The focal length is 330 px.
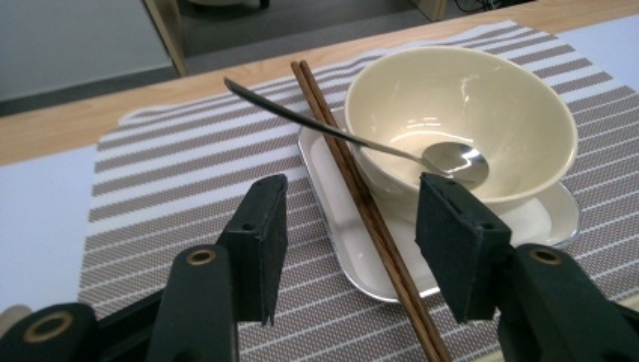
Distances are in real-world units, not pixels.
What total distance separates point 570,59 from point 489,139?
0.17m

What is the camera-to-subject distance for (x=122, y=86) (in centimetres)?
124.4

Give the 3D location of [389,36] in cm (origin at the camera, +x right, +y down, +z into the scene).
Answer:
(8.0, -16.8, 38.0)

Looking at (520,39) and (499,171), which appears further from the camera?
(520,39)

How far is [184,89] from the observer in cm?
34.3

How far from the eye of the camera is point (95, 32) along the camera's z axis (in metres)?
1.10

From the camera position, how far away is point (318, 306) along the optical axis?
7.34 inches

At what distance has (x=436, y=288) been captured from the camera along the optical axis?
17.9 centimetres

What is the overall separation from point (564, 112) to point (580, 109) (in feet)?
0.43

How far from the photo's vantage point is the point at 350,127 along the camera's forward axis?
0.567 feet

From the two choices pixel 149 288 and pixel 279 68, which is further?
pixel 279 68

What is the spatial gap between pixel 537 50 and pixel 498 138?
6.71 inches

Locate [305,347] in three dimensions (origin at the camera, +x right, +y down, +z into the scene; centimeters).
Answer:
(-0.8, 8.9, 17.4)

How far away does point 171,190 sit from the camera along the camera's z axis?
0.24 meters

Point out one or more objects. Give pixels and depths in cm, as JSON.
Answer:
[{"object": "small white plate", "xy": [332, 219], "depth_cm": 21.4}, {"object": "metal spoon", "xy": [338, 131], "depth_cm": 15.4}, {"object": "cream bowl", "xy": [460, 113], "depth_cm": 22.8}]

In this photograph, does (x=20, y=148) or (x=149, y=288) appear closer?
(x=149, y=288)

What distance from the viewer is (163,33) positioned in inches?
47.03
